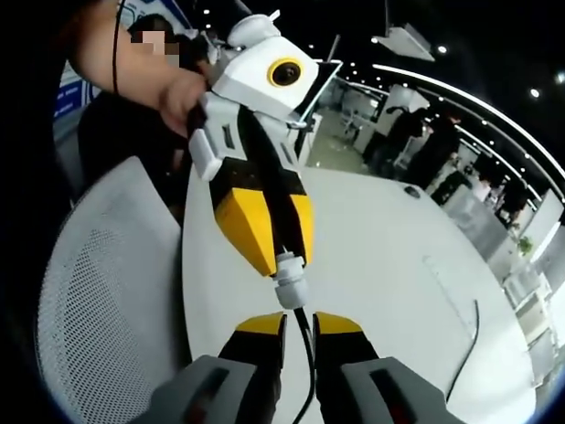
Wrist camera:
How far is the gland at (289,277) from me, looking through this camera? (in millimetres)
100 millimetres
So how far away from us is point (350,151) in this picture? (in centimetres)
368.0 centimetres
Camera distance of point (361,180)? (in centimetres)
71.7 centimetres
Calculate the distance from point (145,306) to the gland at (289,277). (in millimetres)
211 millimetres
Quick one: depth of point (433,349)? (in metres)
0.216 metres
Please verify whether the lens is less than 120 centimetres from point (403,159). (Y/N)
N
